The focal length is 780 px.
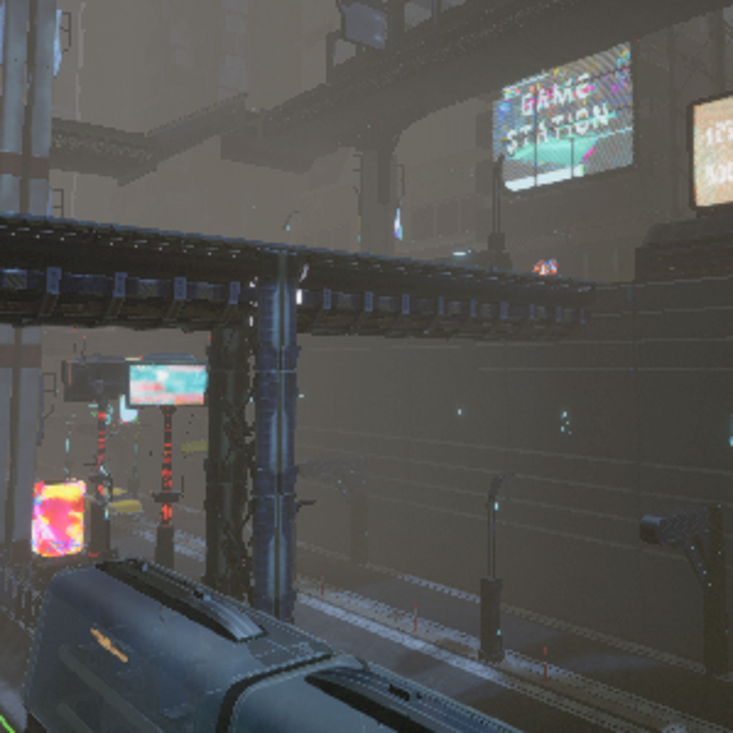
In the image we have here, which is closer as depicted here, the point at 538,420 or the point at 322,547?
the point at 538,420

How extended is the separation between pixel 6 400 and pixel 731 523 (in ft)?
103

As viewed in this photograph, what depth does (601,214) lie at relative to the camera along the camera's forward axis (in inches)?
1580

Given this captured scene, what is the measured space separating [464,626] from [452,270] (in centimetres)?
1292

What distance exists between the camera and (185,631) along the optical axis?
1648cm

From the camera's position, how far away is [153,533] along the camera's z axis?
4566 centimetres

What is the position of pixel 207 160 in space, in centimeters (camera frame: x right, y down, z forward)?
(-1563, -2086, 7874)

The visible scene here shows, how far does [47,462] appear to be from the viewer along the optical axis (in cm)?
7866

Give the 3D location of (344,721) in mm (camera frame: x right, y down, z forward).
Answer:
(-259, 5305, 12506)

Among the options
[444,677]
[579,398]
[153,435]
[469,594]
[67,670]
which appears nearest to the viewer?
[67,670]

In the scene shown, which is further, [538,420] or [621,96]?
[621,96]

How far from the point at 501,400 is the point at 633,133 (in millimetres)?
16553

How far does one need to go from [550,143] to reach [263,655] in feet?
105

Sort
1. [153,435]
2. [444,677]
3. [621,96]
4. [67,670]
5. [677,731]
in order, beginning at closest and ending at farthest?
[67,670] → [677,731] → [444,677] → [621,96] → [153,435]

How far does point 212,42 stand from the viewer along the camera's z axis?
78869 mm

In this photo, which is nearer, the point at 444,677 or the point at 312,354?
the point at 444,677

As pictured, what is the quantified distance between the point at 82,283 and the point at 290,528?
25.3 ft

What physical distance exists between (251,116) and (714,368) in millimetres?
32952

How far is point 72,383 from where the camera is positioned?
3117cm

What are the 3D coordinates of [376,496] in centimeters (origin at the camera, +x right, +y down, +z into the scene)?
(63, 592, 3754)

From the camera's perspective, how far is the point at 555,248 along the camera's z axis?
42.1 metres

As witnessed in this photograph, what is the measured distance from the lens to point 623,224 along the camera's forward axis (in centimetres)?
4002

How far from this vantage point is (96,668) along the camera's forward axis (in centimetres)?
1678
